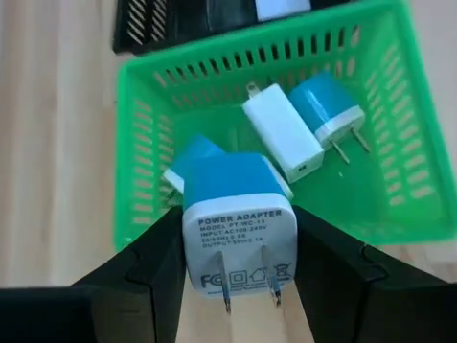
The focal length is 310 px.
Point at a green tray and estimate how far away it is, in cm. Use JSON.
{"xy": [384, 196], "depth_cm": 17.0}
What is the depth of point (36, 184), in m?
0.26
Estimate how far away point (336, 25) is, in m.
0.15
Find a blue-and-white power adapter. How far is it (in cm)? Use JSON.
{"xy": [239, 218], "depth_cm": 8.5}
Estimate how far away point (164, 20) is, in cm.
24.0
